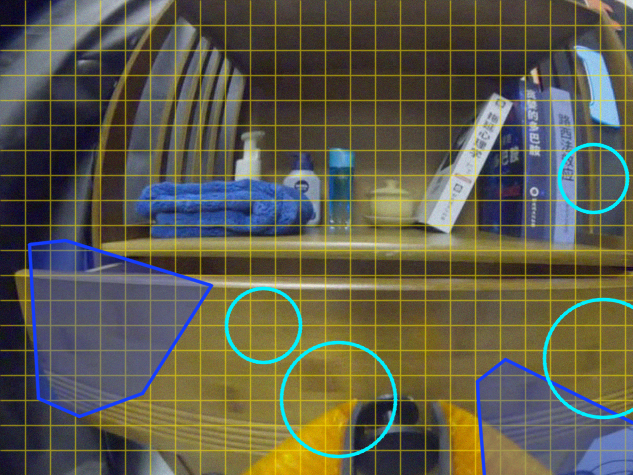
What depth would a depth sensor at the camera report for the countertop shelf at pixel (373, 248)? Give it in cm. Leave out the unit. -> 23.1
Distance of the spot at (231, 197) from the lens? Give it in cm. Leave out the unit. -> 30.3
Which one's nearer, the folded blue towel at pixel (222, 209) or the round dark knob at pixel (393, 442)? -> round dark knob
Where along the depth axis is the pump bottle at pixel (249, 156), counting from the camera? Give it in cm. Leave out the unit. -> 53.5
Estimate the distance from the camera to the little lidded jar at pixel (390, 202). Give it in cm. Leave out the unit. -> 46.7
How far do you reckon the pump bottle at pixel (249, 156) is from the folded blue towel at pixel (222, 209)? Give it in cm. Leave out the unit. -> 26.1
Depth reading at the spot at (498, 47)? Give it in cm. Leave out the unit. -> 39.8
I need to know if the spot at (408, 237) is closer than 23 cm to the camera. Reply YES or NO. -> NO
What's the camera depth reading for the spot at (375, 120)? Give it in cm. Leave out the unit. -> 57.8
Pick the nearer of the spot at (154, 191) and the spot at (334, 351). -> spot at (334, 351)
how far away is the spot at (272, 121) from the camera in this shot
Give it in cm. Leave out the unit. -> 60.6
